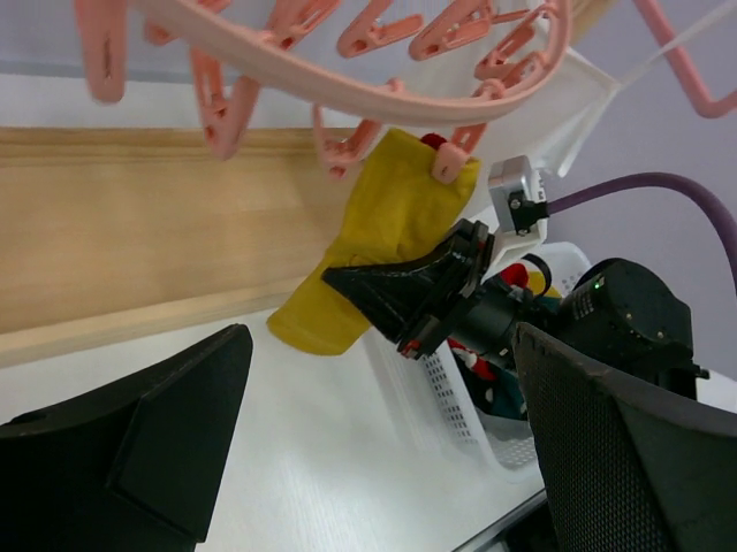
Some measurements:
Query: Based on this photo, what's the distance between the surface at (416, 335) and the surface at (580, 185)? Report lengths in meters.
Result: 0.642 m
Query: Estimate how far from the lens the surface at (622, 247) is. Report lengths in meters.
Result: 0.787 m
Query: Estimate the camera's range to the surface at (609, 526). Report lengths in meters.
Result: 0.086 m
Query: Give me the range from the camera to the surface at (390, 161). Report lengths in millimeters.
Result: 306 mm
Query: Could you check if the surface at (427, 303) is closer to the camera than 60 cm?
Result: Yes
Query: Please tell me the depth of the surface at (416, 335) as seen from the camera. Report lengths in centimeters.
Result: 33.6 cm
